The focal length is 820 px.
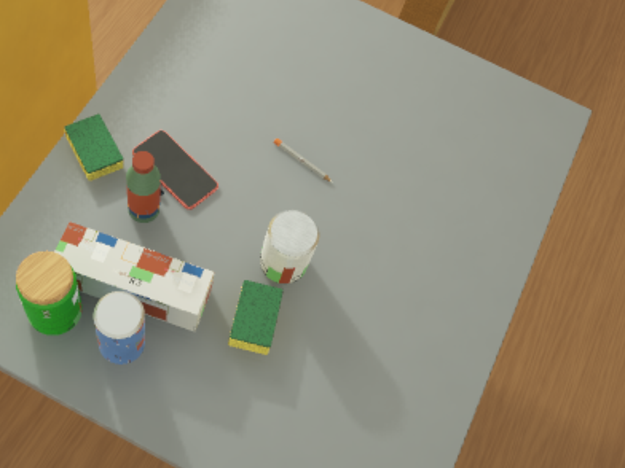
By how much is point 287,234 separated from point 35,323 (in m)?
0.372

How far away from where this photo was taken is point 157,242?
4.045 feet

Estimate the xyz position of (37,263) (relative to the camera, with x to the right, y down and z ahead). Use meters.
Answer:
(-0.360, 0.039, 1.045)

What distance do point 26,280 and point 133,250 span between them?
16.4 centimetres

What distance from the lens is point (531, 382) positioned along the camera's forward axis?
6.961 feet

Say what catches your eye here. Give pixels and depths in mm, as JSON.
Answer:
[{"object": "bottle", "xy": [142, 188], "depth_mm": 1149}, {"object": "can", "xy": [120, 327], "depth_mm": 1040}, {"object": "sponge", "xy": [94, 147], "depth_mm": 1253}, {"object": "phone", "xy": [179, 171], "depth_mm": 1284}]

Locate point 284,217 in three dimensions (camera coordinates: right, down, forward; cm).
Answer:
(-4.0, -2.4, 116.6)

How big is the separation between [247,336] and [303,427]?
0.150 metres

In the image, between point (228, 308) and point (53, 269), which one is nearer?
point (53, 269)

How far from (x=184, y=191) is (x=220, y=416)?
0.357 meters

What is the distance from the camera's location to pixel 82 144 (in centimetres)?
125.1

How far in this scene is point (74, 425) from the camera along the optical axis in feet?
6.122

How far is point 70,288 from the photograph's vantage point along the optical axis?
1056 mm

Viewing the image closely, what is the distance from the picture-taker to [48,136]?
2052 millimetres

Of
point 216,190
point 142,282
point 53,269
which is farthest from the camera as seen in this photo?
point 216,190

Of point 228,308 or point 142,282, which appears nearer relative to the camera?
point 142,282

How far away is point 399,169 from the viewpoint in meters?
1.368

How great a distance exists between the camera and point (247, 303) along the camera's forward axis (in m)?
1.175
